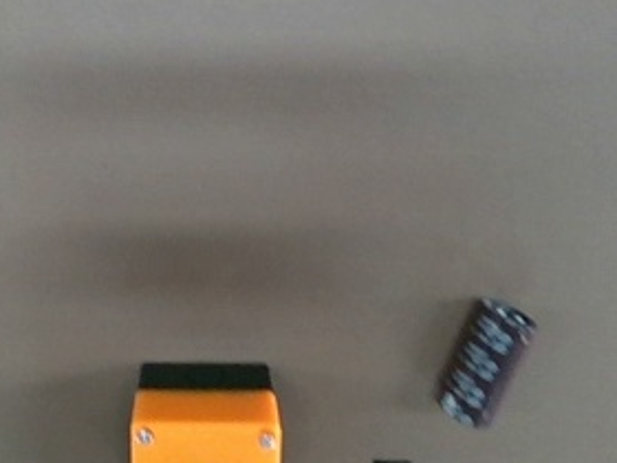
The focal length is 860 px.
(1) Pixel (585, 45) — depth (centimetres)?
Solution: Approx. 44.0 centimetres
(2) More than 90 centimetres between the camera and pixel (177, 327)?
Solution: No
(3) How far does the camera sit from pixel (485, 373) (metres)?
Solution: Approx. 0.466 metres
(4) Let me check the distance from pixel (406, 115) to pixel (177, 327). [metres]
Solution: Approx. 0.165 metres
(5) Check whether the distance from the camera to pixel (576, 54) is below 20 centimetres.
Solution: No
